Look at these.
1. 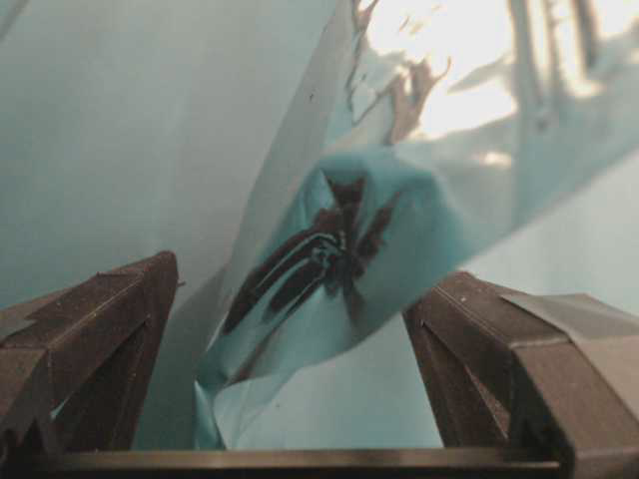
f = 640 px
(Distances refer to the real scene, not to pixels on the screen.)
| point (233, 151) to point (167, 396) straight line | 0.093 meters |
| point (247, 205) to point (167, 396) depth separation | 0.041 meters |
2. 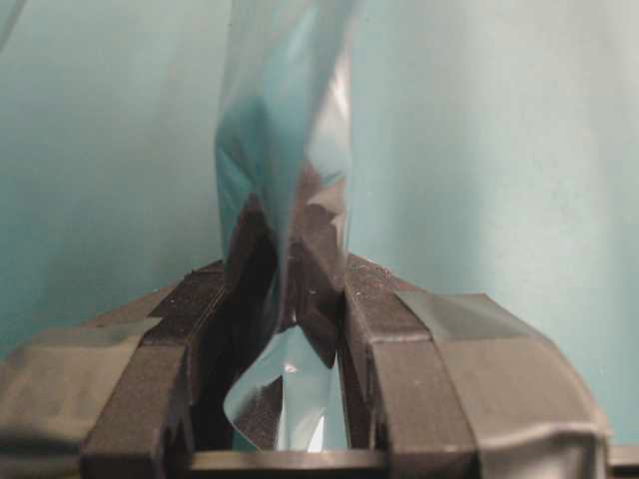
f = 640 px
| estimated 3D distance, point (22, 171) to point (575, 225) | 0.175 meters |
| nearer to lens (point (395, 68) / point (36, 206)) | point (36, 206) |
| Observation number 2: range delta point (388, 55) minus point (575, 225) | 0.037 meters |
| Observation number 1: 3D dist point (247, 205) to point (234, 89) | 0.057 meters |
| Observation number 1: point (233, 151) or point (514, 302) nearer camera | point (514, 302) |
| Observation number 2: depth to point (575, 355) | 0.177 meters |
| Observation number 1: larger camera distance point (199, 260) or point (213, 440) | point (199, 260) |
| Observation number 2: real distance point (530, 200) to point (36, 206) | 0.155 meters |
